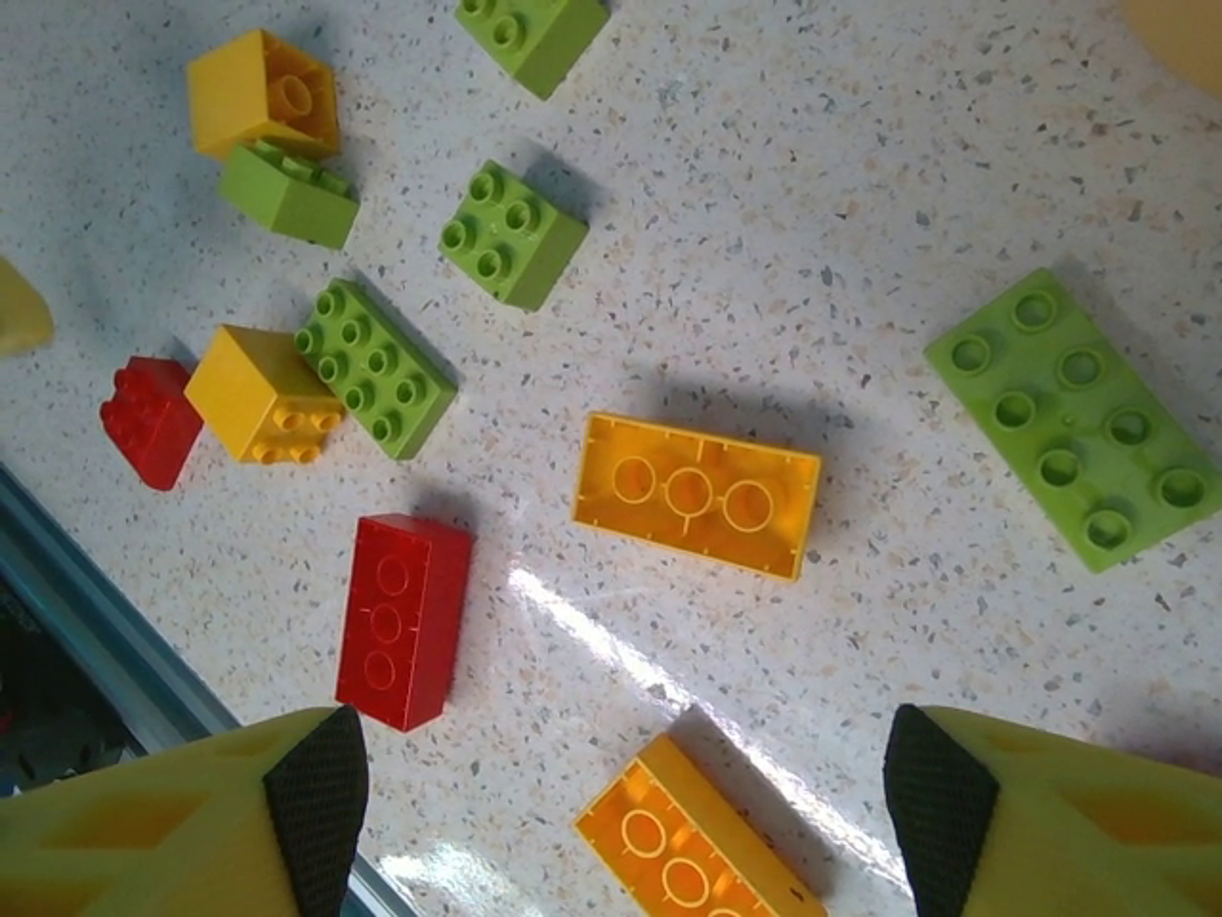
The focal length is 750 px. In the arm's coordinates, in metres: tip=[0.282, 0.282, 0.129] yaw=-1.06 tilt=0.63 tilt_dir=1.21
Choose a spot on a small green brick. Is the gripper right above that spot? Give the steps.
Small green brick: at (1066, 411)
Going straight down, the gripper lands at: (814, 597)
Gap right in the picture ~ 0.059 m
Gap up in the picture ~ 0.045 m
Picture right, in the arm's axes = (cos(yaw), sin(yaw)) = (cos(-1.06), sin(-1.06)) = (0.489, -0.872)
Picture up, in the arm's axes = (-sin(yaw), cos(yaw)) = (0.872, 0.489)
Move = gap right * picture right + gap up * picture up = 0.059 * (0.489, -0.872) + 0.045 * (0.872, 0.489) = (0.068, -0.029) m
Goal = tip + move = (0.282, 0.282) + (0.068, -0.029) = (0.350, 0.253) m
Length of the move = sqrt(0.068**2 + (-0.029)**2) = 0.074 m
Lined up (within 0.02 m)? 0.074 >= 0.02, so no
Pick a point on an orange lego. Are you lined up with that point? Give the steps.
Orange lego: at (718, 497)
Going straight down, the gripper lands at: (814, 597)
Gap right in the picture ~ -0.020 m
Gap up in the picture ~ 0.027 m
Picture right, in the arm's axes = (cos(yaw), sin(yaw)) = (cos(-1.06), sin(-1.06)) = (0.489, -0.872)
Picture up, in the arm's axes = (-sin(yaw), cos(yaw)) = (0.872, 0.489)
Move = gap right * picture right + gap up * picture up = -0.020 * (0.489, -0.872) + 0.027 * (0.872, 0.489) = (0.014, 0.031) m
Goal = tip + move = (0.282, 0.282) + (0.014, 0.031) = (0.296, 0.313) m
Length of the move = sqrt(0.014**2 + 0.031**2) = 0.034 m
Lined up (within 0.02 m)? 0.034 >= 0.02, so no
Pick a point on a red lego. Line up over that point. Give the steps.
Red lego: at (413, 562)
Going straight down, the gripper lands at: (814, 597)
Gap right in the picture ~ -0.120 m
Gap up in the picture ~ 0.007 m
Picture right, in the arm's axes = (cos(yaw), sin(yaw)) = (cos(-1.06), sin(-1.06)) = (0.489, -0.872)
Picture up, in the arm's axes = (-sin(yaw), cos(yaw)) = (0.872, 0.489)
Move = gap right * picture right + gap up * picture up = -0.120 * (0.489, -0.872) + 0.007 * (0.872, 0.489) = (-0.053, 0.108) m
Goal = tip + move = (0.282, 0.282) + (-0.053, 0.108) = (0.229, 0.390) m
Length of the move = sqrt((-0.053)**2 + 0.108**2) = 0.120 m
Lined up before moving (within 0.02 m)? 0.120 >= 0.02, so no
